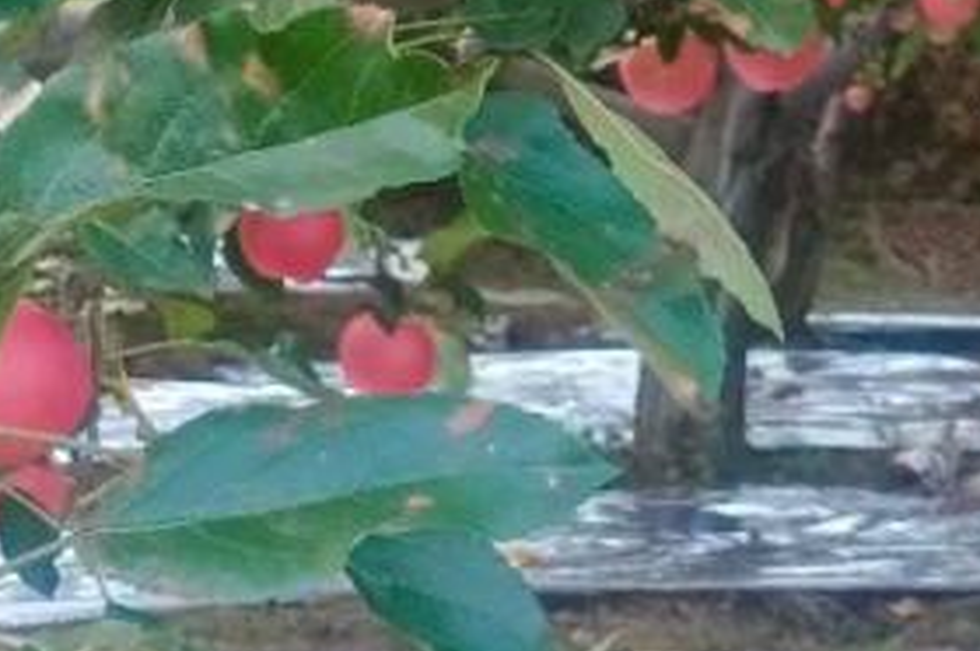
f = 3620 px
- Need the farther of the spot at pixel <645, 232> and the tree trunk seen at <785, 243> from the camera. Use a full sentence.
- Between the spot at pixel <645, 232> and the tree trunk seen at <785, 243>, the object deeper in the scene is the tree trunk seen at <785, 243>.
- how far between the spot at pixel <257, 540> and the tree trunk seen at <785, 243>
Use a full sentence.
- From the spot at pixel <257, 540> to the tree trunk seen at <785, 243> it is 242.8 cm.
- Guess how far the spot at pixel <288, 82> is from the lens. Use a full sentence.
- The camera sees the spot at pixel <288, 82> at a depth of 67.8 cm.
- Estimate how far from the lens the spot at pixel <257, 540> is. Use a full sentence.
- The distance between the lens and the spot at pixel <257, 540> is 66.0 cm.
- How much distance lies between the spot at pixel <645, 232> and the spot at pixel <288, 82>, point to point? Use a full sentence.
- The estimated distance from the spot at pixel <288, 82> to the spot at pixel <645, 232> is 11.7 cm.
